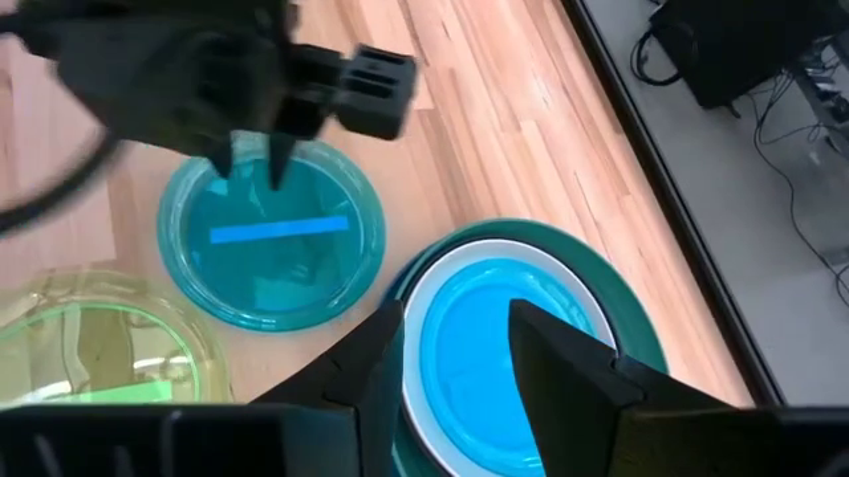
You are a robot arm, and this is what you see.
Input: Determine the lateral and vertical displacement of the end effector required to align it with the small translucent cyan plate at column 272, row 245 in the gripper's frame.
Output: 0.120m left and 0.058m down
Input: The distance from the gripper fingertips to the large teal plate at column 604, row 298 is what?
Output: About 0.294m
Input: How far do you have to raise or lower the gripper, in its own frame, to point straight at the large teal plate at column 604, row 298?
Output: 0.118m down
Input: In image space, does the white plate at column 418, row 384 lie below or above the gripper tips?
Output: Below
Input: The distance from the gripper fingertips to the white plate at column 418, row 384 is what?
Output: About 0.187m
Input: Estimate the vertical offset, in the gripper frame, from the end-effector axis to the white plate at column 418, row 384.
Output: 0.131m down
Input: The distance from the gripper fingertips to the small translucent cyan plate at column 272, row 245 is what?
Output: About 0.237m
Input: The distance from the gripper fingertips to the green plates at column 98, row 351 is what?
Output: About 0.252m
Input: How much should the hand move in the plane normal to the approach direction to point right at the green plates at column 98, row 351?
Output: 0.203m left and 0.094m down
